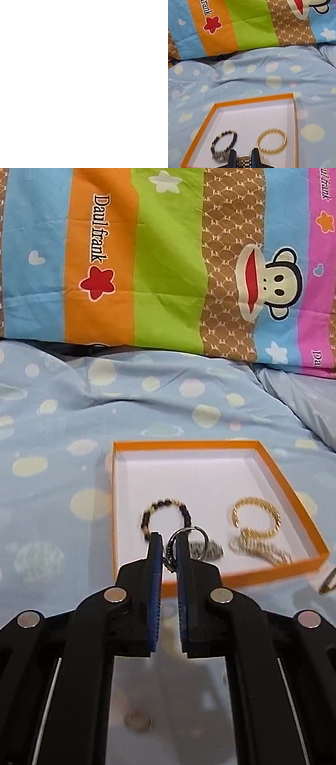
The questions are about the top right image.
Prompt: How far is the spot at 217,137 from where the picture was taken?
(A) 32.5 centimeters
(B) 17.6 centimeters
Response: A

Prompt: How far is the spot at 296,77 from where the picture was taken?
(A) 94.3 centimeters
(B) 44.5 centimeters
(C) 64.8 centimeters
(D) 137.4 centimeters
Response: B

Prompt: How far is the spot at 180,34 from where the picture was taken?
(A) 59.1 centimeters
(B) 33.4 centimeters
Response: A

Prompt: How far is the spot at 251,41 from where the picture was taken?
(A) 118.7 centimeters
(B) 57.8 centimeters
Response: B

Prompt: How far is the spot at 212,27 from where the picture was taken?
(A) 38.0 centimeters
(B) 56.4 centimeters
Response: B

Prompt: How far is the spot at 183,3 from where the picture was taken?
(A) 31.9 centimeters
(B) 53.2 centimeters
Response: B

